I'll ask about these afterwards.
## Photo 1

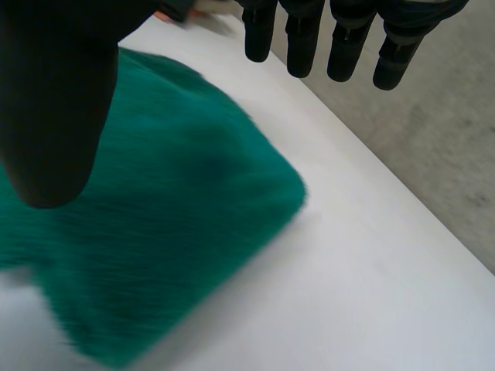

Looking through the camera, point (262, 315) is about 0.190 m away.
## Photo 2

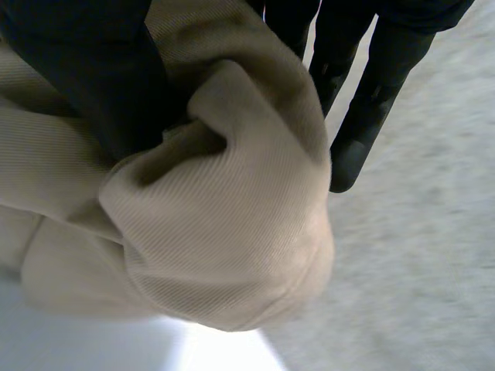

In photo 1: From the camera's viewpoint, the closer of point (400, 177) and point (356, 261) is point (356, 261).
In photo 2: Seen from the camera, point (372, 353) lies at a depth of 0.498 m.
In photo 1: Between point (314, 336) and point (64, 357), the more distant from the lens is point (314, 336).
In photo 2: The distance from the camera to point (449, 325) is 0.479 m.
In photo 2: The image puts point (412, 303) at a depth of 0.500 m.
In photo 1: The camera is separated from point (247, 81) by 0.493 m.
